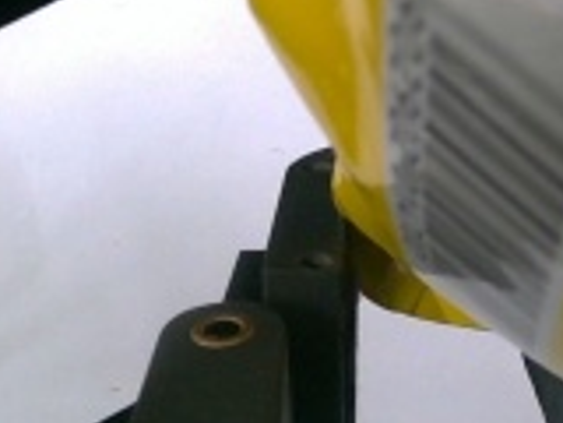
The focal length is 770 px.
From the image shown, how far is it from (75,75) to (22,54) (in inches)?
1.74

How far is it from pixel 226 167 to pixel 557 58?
0.261m

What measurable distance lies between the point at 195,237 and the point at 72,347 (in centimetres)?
5.5

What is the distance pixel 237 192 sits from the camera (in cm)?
29.2

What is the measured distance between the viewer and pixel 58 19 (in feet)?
1.348

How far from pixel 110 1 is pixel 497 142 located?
15.13 inches

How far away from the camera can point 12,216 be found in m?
0.325

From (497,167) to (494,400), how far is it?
0.171 meters

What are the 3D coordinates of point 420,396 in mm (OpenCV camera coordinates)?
(40, 53, 218)

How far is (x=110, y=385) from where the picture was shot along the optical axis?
0.256 meters

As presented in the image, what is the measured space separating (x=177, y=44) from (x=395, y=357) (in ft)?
0.659

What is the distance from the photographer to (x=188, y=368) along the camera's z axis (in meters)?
0.074

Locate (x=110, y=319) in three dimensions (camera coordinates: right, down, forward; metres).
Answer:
(-0.057, 0.036, 0.273)

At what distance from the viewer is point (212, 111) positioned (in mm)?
326

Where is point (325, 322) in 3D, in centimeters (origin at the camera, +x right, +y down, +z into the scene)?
(0.5, 1.2, 8.3)

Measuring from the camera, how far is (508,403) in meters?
0.207

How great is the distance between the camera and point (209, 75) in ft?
1.121

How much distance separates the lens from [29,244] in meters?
0.311
